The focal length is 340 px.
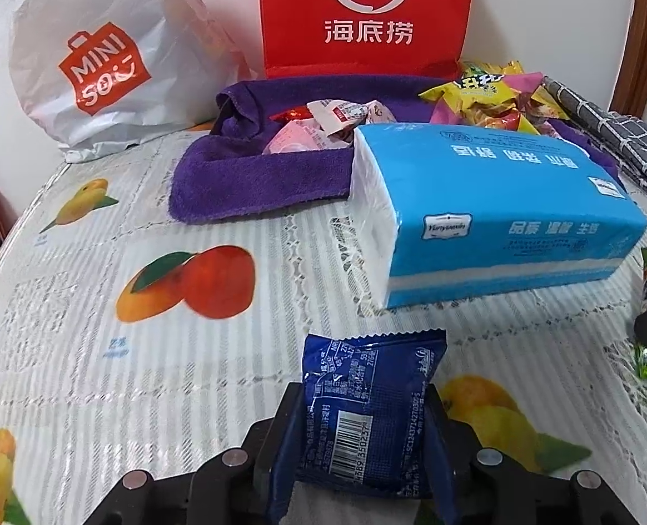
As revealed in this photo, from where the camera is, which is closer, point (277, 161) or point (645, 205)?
point (277, 161)

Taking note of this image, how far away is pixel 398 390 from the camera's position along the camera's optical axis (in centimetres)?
9.9

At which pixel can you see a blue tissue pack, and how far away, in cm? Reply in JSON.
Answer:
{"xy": [500, 210], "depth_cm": 11.8}

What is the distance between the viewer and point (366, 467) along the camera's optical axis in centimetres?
9.0

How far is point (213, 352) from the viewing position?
0.142m

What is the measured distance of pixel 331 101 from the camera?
0.243 metres

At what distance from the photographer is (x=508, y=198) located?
0.122m

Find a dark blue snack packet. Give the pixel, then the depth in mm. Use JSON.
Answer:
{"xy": [367, 415], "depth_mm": 97}

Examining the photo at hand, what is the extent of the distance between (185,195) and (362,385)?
0.160m

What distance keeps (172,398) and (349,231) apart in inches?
5.06

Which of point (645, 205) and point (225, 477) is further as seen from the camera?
point (645, 205)

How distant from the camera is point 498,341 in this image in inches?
5.46

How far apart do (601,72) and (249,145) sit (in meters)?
0.685

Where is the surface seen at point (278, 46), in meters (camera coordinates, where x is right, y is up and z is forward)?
(-0.054, 0.237, 0.318)

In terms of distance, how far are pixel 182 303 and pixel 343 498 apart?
12.0cm

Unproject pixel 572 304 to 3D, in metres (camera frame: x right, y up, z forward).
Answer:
(0.137, -0.019, 0.151)

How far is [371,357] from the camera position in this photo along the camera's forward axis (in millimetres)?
107

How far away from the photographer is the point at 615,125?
0.940ft

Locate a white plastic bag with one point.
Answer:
(100, 49)

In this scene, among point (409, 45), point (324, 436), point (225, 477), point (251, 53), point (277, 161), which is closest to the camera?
point (225, 477)
